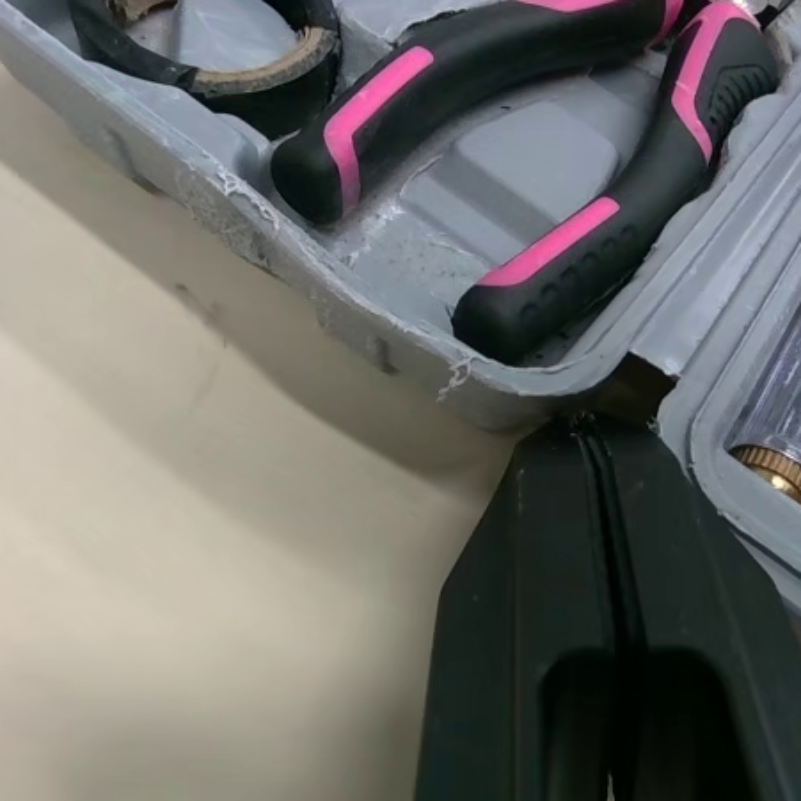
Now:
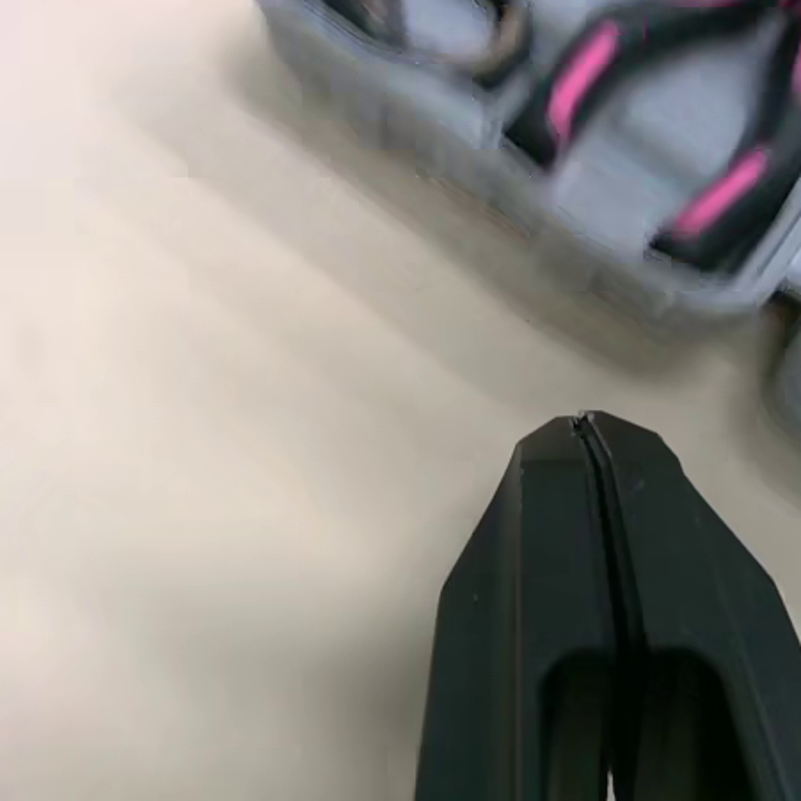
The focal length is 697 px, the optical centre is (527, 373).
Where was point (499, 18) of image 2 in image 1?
[298, 32]
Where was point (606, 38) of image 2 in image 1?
[417, 56]
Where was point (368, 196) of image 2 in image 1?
[115, 249]
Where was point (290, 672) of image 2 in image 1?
out of view
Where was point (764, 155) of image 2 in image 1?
[618, 197]
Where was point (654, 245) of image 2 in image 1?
[463, 314]
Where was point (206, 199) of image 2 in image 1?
out of view
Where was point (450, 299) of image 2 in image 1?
[209, 382]
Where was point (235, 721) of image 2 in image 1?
out of view
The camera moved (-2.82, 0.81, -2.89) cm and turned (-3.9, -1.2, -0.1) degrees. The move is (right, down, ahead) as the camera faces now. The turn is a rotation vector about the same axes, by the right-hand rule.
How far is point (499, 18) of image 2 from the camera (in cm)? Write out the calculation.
Same point in image 1: (298, 32)
Lens distortion: small
With the camera's turn undone = (298, 32) rotated by (3.9, 1.2, 0.1) degrees = (307, -27)
Disparity in x = 307 − 499 = -192 px
Pixels from centre = 307 − 527 = -220 px
Depth = (focal length × move right − pixels from centre × move ahead) / disparity = (697 × (-2.82) − (-220) × (-2.89)) / (-192) = (-1965.54 − 635.8) / (-192) = -2601.34 / (-192) = 13.5 cm
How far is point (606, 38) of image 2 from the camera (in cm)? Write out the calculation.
Same point in image 1: (417, 56)
Lens distortion: small
With the camera's turn undone = (417, 56) rotated by (3.9, 1.2, 0.1) degrees = (429, -2)
Disparity in x = 429 − 606 = -177 px
Pixels from centre = 429 − 527 = -98 px
Depth = (focal length × move right − pixels from centre × move ahead) / disparity = (697 × (-2.82) − (-98) × (-2.89)) / (-177) = (-1965.54 − 283.22) / (-177) = -2248.76 / (-177) = 12.7 cm
